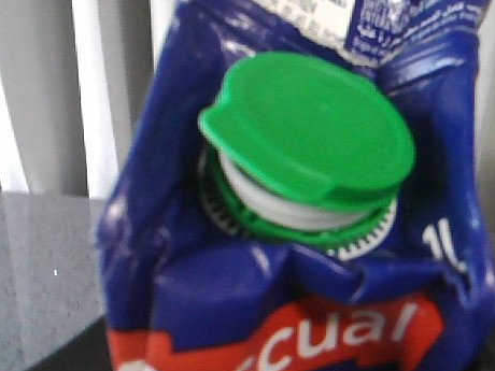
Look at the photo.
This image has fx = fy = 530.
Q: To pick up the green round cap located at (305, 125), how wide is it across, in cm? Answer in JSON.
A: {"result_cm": 2.7}
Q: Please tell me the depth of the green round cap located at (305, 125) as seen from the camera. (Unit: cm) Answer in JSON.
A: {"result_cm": 6.9}
